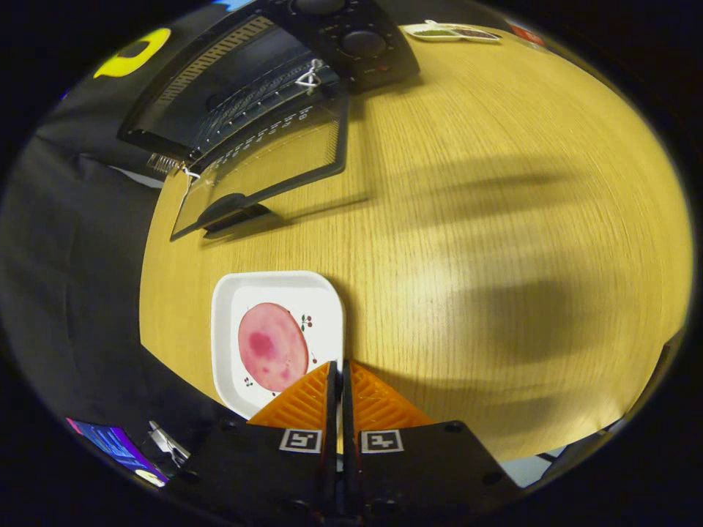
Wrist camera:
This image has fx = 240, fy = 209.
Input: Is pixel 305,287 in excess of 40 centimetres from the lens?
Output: no
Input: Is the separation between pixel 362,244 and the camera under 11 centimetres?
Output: no
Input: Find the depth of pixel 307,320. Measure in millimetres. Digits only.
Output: 167
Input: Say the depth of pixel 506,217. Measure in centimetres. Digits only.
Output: 12.3
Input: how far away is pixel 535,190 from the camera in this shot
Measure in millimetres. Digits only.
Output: 114
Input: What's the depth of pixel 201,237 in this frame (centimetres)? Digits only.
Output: 26.6
